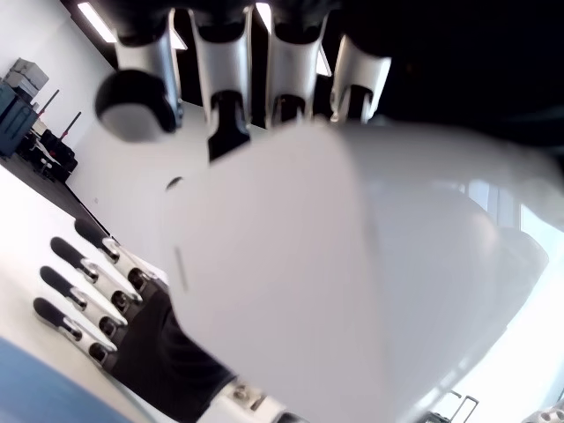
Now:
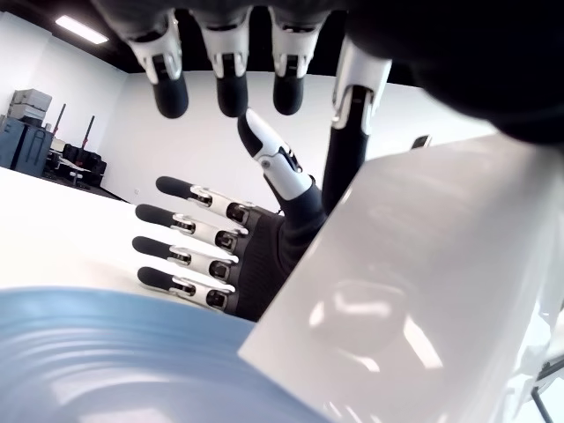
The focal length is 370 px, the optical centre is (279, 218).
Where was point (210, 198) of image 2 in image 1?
[117, 256]
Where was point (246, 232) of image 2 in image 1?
[140, 299]
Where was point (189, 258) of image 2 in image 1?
[85, 304]
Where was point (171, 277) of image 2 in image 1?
[63, 316]
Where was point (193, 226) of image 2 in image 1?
[96, 276]
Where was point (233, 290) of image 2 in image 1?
[115, 349]
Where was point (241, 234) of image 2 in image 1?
[135, 301]
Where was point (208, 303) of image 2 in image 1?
[90, 353]
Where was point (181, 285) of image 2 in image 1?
[70, 328]
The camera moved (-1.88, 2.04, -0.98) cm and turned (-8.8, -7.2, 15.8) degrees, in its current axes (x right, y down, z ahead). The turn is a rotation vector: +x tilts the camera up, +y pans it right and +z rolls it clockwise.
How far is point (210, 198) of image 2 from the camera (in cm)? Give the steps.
Match in image 1: (117, 256)
Lens distortion: too large to triangulate
Depth ~ 19.5 cm
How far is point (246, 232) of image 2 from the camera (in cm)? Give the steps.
Match in image 1: (140, 299)
Lens distortion: too large to triangulate
Depth ~ 19.2 cm
